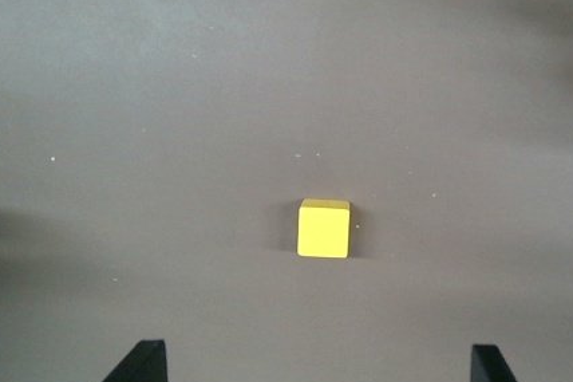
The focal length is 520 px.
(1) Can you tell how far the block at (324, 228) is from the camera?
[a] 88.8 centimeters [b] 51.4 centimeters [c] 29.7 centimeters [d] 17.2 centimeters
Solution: [b]
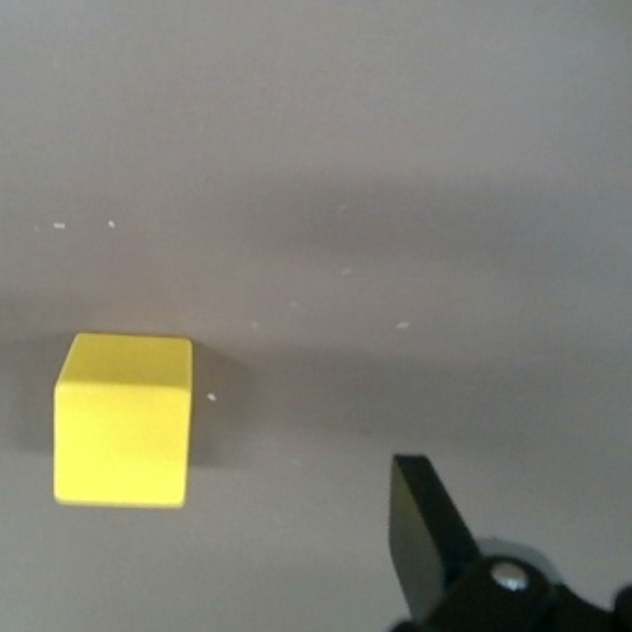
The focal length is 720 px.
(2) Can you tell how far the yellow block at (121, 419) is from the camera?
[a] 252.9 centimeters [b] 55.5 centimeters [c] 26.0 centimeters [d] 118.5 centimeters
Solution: [c]
